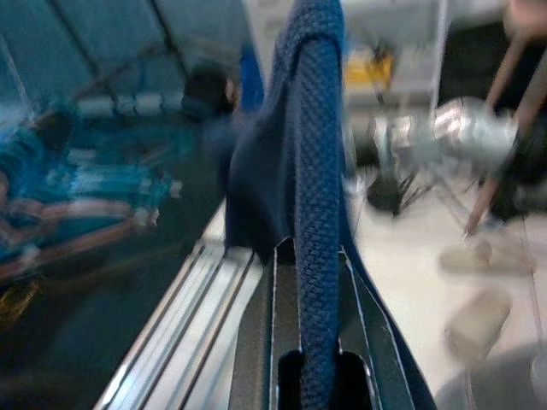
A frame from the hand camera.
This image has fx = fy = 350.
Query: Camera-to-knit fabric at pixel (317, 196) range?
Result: About 0.066 m
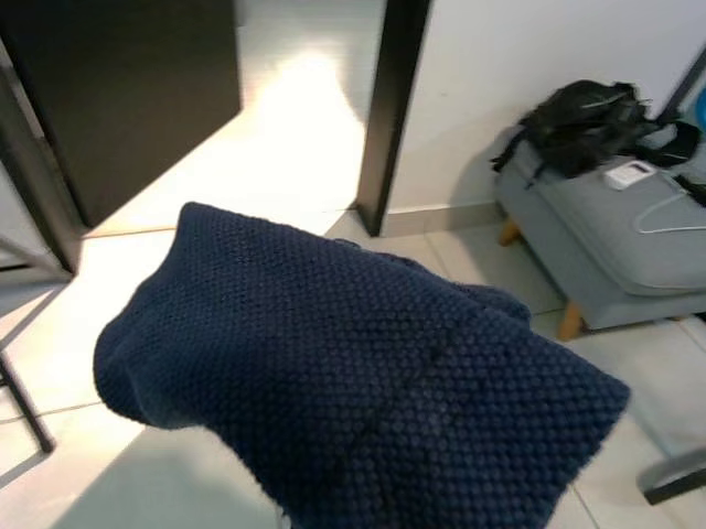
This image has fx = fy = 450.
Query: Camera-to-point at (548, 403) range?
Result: About 0.071 m
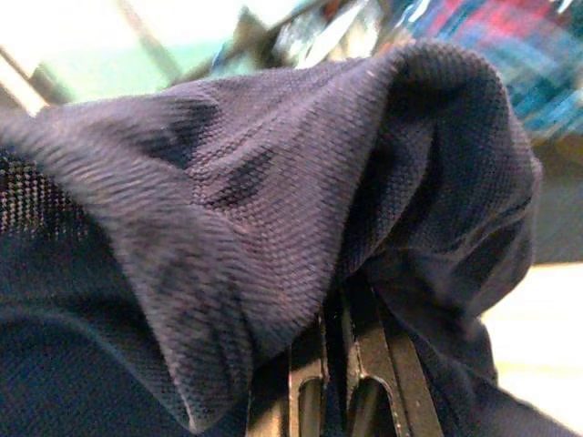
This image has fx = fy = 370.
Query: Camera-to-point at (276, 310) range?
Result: About 0.063 m
